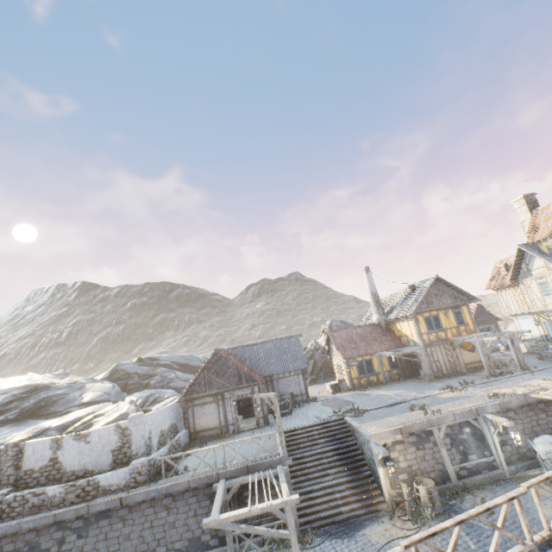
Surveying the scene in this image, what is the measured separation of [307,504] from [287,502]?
16.1 ft

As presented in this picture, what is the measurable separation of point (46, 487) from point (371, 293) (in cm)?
2924

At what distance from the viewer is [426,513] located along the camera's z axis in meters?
12.5

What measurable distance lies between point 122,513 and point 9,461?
6608 millimetres

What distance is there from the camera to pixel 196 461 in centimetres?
1559

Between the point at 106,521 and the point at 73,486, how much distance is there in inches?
89.9

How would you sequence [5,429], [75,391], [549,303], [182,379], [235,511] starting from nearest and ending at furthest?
1. [235,511]
2. [5,429]
3. [549,303]
4. [75,391]
5. [182,379]

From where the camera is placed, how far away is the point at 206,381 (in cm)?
2000

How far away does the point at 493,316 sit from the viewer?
122 ft

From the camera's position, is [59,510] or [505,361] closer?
[59,510]

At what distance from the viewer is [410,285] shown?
1107 inches

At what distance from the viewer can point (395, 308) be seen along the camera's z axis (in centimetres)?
2916

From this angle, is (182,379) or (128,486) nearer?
(128,486)

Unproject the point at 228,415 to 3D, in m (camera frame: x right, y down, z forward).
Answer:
(-3.38, 10.01, 19.83)

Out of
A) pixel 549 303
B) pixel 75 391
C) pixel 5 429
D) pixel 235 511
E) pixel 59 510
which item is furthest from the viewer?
pixel 75 391

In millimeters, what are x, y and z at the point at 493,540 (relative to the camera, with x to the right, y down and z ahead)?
(4713, 5721, 5973)

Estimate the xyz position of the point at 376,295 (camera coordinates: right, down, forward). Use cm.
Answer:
(1122, 217, 3083)

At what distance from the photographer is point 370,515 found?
1341 cm

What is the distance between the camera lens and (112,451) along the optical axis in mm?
14555

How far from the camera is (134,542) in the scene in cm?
1255

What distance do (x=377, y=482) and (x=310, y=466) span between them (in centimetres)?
362

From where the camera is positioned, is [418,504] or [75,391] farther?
[75,391]

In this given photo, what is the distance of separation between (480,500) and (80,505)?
18.6 meters
